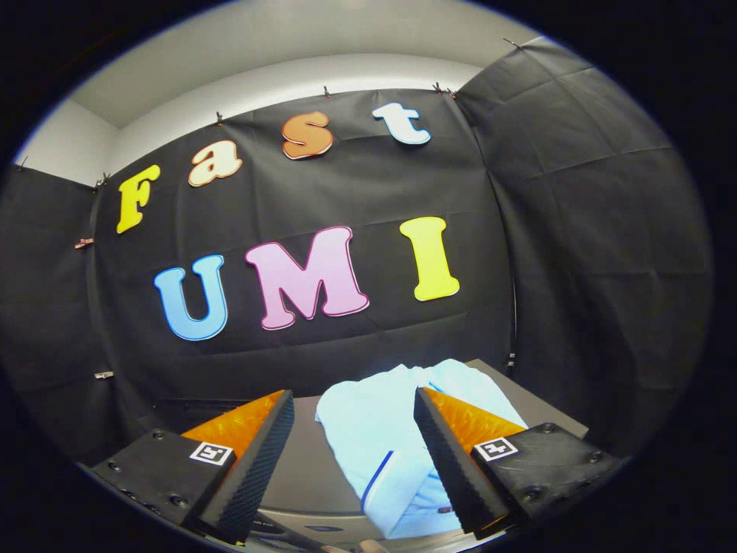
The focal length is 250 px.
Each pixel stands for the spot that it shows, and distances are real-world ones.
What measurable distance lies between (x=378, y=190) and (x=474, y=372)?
68.9 centimetres

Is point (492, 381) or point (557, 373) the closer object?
point (492, 381)

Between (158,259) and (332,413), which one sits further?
(158,259)

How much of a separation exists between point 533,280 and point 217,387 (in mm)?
1201

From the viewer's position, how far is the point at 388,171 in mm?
813

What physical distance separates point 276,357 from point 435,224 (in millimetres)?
733

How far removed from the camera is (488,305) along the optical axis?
824 millimetres

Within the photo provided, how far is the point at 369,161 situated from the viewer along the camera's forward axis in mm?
809

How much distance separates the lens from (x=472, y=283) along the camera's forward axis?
32.35 inches

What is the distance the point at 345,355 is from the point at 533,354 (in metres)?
0.682

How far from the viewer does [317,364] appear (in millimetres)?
754

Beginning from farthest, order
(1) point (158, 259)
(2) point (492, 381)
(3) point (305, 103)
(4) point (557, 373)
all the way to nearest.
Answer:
(3) point (305, 103)
(1) point (158, 259)
(4) point (557, 373)
(2) point (492, 381)

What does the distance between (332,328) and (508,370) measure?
2.345ft

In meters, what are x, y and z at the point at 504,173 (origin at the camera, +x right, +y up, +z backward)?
(0.507, 0.440, -0.764)

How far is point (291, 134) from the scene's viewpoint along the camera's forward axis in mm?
795

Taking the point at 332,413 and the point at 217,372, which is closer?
the point at 332,413

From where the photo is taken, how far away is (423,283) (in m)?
0.804

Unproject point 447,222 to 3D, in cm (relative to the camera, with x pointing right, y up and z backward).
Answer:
(27.6, 21.6, -82.4)

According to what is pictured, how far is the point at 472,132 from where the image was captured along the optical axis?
2.734 feet

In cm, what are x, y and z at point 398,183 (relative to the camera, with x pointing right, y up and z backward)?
(10.5, 37.1, -81.5)

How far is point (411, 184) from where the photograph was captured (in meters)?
0.818

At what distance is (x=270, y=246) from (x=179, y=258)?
37.6 centimetres

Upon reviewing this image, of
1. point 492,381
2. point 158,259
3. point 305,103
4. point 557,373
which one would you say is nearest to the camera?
point 492,381
